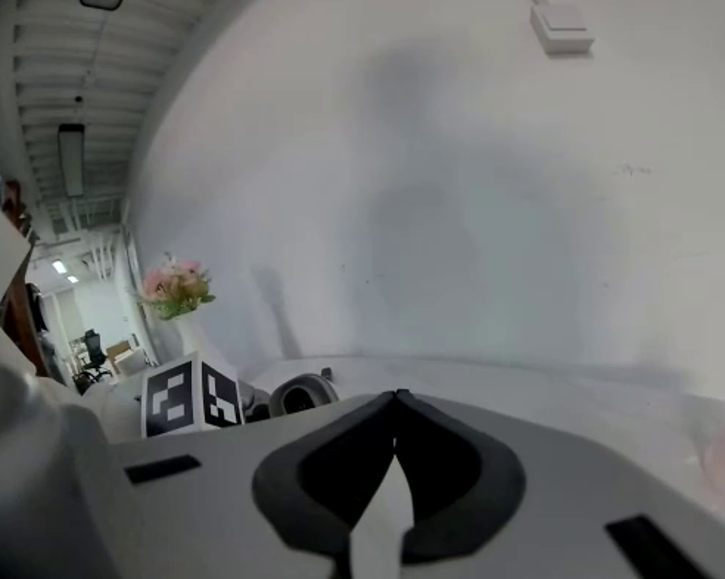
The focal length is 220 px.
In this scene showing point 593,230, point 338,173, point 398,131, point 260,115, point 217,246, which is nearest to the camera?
point 593,230

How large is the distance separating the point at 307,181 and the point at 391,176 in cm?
20.9

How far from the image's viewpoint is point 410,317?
1.432 ft

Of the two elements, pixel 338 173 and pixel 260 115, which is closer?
pixel 338 173

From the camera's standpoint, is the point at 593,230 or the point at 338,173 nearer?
the point at 593,230

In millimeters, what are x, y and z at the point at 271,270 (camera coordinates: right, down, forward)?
(-255, -52, 617)

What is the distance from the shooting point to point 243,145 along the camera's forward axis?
0.563 meters

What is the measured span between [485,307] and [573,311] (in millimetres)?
157

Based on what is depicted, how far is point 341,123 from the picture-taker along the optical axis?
0.398 m

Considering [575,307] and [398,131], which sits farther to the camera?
[398,131]

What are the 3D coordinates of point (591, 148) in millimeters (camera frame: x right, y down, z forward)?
(342, -219, 193)

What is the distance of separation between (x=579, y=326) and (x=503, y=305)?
145mm

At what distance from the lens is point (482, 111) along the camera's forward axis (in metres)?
0.266

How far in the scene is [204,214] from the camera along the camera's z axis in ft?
2.500

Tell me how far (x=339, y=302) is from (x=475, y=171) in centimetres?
38.9

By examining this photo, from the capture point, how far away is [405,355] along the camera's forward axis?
1.533ft

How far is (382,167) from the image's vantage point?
38.2 centimetres

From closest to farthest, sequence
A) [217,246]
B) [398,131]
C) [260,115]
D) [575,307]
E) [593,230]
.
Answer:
[593,230] → [575,307] → [398,131] → [260,115] → [217,246]

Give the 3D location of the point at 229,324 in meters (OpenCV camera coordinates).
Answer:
(-0.537, 0.143, 0.850)

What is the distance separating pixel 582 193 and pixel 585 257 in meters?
0.102

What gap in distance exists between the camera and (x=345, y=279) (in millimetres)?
494

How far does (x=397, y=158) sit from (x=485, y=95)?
19.1 cm

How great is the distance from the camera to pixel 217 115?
0.611 meters
